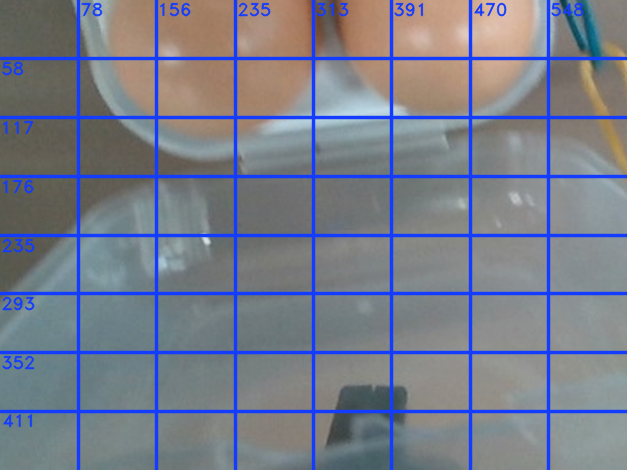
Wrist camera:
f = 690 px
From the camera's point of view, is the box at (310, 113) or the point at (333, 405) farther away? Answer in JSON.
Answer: {"value": "point at (333, 405)"}
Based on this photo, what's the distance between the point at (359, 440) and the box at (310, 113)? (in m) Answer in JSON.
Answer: {"value_m": 0.07}
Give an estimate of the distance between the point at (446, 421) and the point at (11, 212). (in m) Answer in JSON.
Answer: {"value_m": 0.16}
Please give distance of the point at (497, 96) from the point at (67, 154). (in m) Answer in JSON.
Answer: {"value_m": 0.13}
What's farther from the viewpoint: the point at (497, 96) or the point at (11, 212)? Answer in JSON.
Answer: {"value": "point at (11, 212)"}
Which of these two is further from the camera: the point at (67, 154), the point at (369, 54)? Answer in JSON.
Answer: {"value": "point at (67, 154)"}
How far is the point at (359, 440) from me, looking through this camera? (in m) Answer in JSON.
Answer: {"value_m": 0.14}
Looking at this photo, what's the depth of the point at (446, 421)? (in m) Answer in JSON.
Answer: {"value_m": 0.25}
